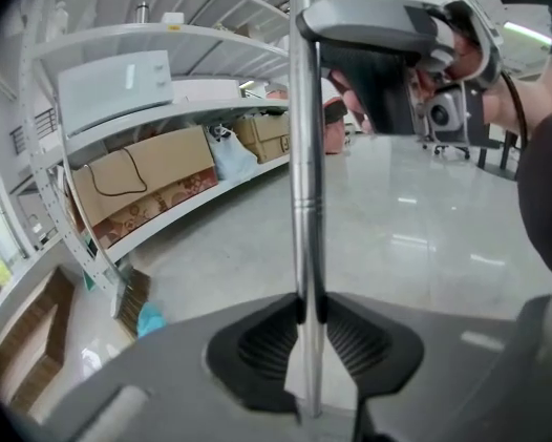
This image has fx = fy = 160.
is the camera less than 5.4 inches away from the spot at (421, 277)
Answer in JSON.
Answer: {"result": false}
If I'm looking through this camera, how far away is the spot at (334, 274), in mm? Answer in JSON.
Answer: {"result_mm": 390}
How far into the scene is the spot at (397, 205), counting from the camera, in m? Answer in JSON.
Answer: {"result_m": 0.566}
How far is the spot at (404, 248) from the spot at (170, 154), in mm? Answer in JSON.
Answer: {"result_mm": 896}
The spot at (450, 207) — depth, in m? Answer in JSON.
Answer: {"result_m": 0.433}
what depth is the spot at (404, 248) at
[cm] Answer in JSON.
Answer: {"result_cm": 37.4}
